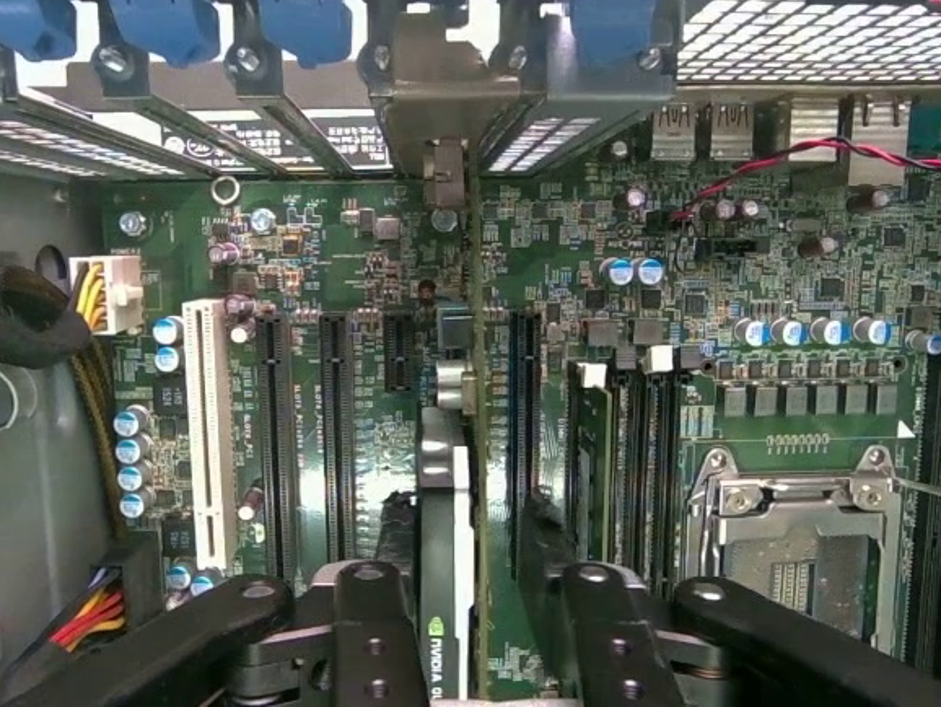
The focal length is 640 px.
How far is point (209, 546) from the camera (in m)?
0.203
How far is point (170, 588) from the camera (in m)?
0.212
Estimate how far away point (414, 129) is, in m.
0.124
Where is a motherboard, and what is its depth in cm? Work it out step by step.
Position in the image: (709, 380)
Endpoints: (119, 449), (923, 398)
Size in the image = sqrt((923 - 119)**2 + (449 - 398)**2) = 806 px
True size ~ 27.0 cm
Depth = focal length * true size / size in the image = 640 * 27.0 / 806 = 21.4 cm
